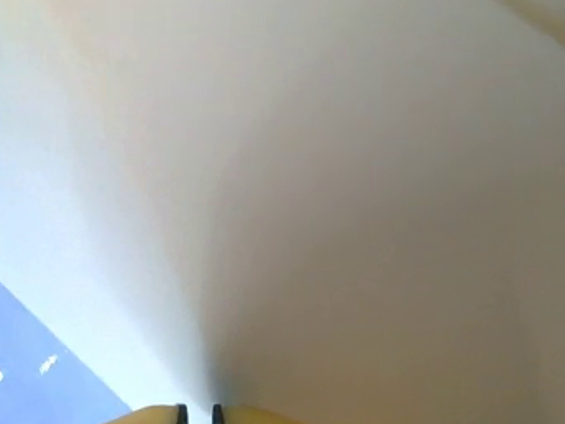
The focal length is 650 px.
- viewer distance to the paper near (380, 143) (m): 0.055
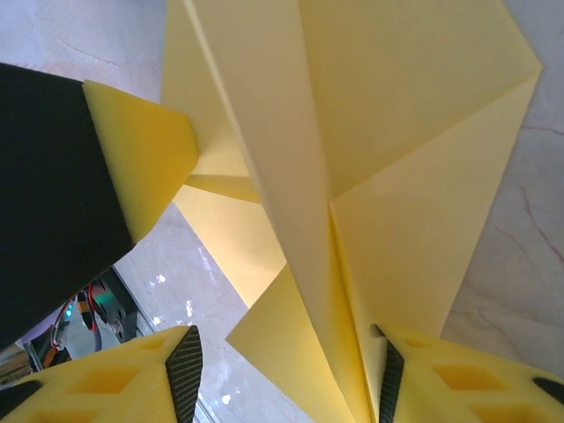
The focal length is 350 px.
- viewer distance to pixel (69, 211) (m): 0.070
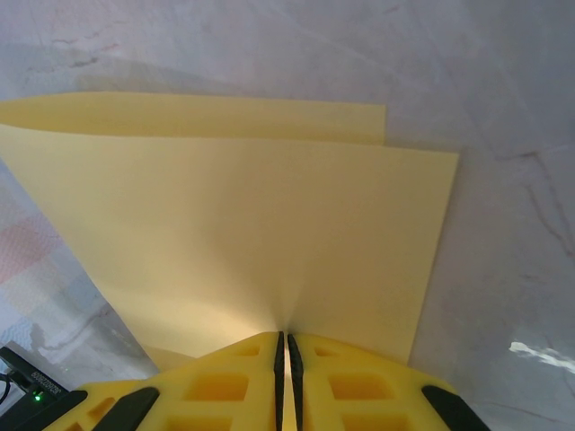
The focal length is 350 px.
- viewer distance to the sheet near (252, 224) (m): 0.069
